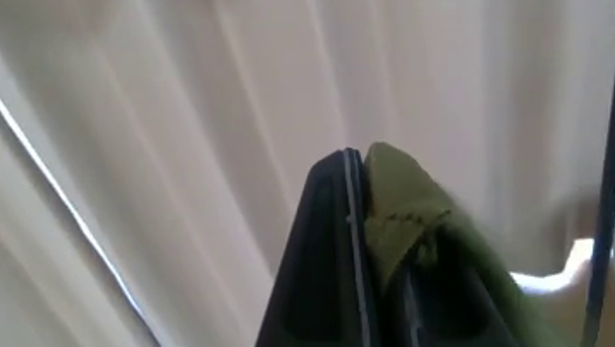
the spot at pixel (172, 344) range from camera - 90.1 cm
farther one between the spot at pixel (76, 169) and the spot at pixel (52, 339) - the spot at pixel (52, 339)
closest to lens, the spot at pixel (194, 74) or the spot at pixel (274, 167) - the spot at pixel (194, 74)
farther target (the spot at pixel (543, 47), the spot at pixel (548, 284)) - the spot at pixel (548, 284)
